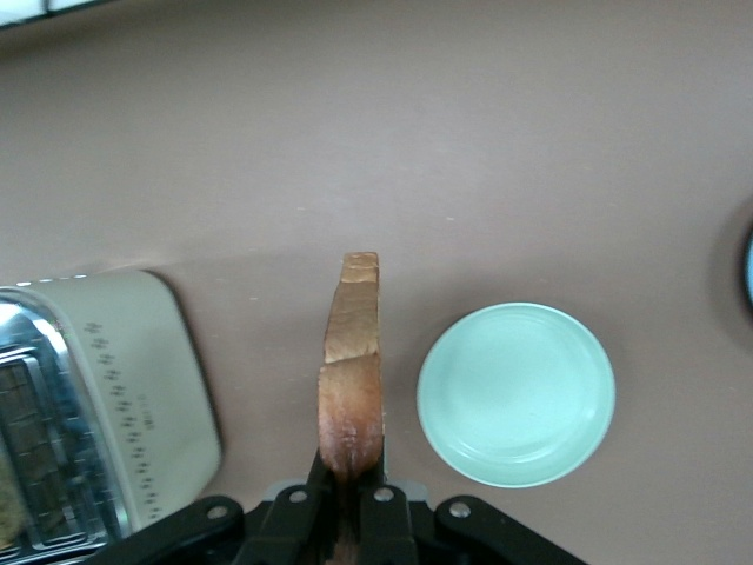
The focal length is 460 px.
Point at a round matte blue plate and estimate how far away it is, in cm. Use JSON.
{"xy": [515, 381], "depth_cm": 48.6}
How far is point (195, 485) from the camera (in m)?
0.446
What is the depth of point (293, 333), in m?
0.495
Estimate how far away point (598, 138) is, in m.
0.454
